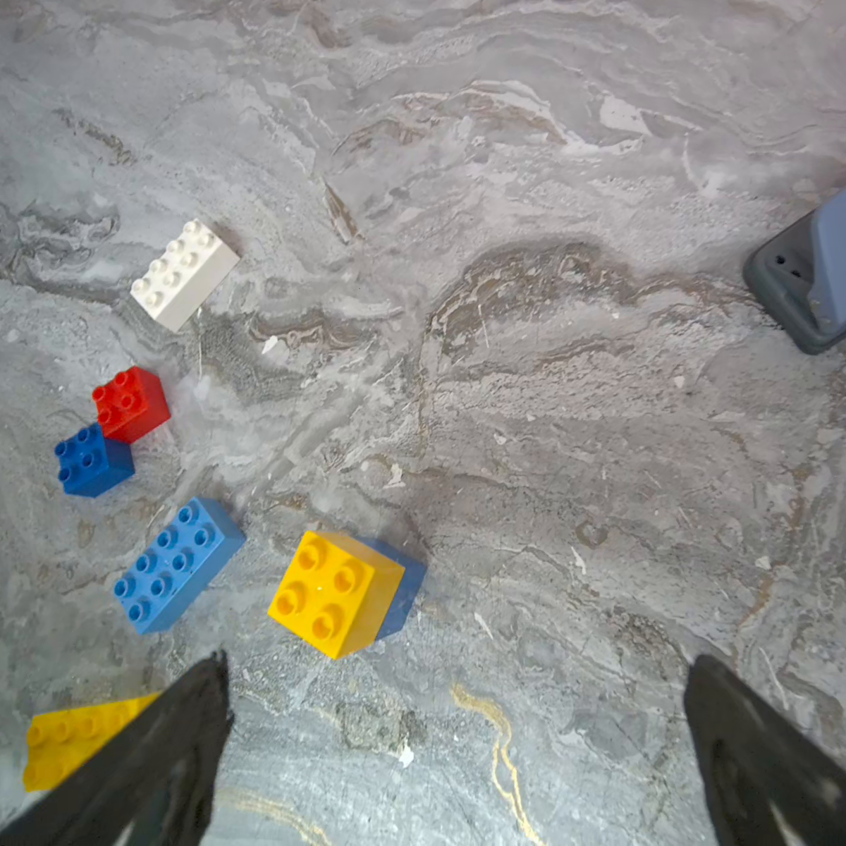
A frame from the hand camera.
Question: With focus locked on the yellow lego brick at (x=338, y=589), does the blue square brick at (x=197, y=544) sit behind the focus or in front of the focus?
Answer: behind the focus

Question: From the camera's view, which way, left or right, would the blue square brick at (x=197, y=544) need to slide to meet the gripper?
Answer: right

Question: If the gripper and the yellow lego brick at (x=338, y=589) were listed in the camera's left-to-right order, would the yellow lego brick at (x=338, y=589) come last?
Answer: no

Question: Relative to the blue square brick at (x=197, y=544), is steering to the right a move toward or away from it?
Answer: away from

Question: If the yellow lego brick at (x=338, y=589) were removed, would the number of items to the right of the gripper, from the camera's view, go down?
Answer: no

